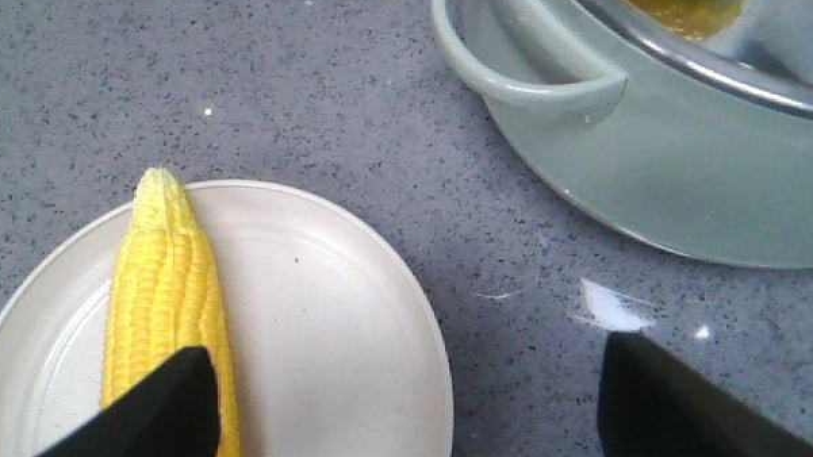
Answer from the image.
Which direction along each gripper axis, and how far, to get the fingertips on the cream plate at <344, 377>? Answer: left: 2.7 cm, then down: 9.7 cm, then forward: 13.8 cm
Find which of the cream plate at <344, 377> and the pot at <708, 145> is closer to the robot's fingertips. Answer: pot
